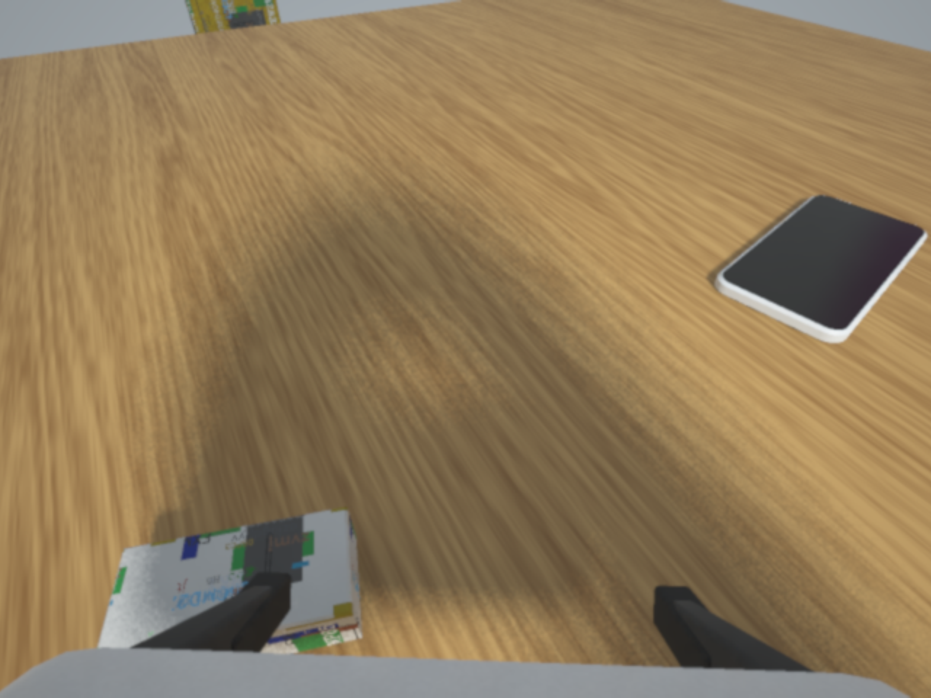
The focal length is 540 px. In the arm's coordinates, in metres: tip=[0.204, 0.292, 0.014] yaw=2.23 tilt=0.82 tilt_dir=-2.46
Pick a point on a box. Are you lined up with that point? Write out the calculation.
Box: pixel (224, 567)
Going straight down, the gripper lands at: (472, 652)
Offset right in the image ≈ -0.077 m
Offset up in the image ≈ 0.014 m
Image right, in the arm's axes = (cos(yaw), sin(yaw)) = (cos(2.23), sin(2.23)) = (-0.612, 0.790)
Image up, in the arm's axes = (-sin(yaw), cos(yaw)) = (-0.790, -0.612)
Move = offset right * image right + offset up * image up = -0.077 * (-0.612, 0.790) + 0.014 * (-0.790, -0.612) = (0.036, -0.069) m
New position = tip + move = (0.204, 0.292) + (0.036, -0.069) = (0.240, 0.223) m
Length of the move = sqrt(0.036^2 + (-0.069)^2) = 0.078 m
Lined up (within 0.02 m)? 0.078 >= 0.02, so no
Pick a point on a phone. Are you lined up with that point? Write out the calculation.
Phone: pixel (822, 266)
Going straight down, the gripper lands at: (472, 652)
Offset right in the image ≈ 0.190 m
Offset up in the image ≈ 0.202 m
Image right, in the arm's axes = (cos(yaw), sin(yaw)) = (cos(2.23), sin(2.23)) = (-0.612, 0.790)
Image up, in the arm's axes = (-sin(yaw), cos(yaw)) = (-0.790, -0.612)
Move = offset right * image right + offset up * image up = 0.190 * (-0.612, 0.790) + 0.202 * (-0.790, -0.612) = (-0.276, 0.026) m
New position = tip + move = (0.204, 0.292) + (-0.276, 0.026) = (-0.072, 0.318) m
Length of the move = sqrt((-0.276)^2 + 0.026^2) = 0.277 m
Lined up (within 0.02 m)? 0.277 >= 0.02, so no
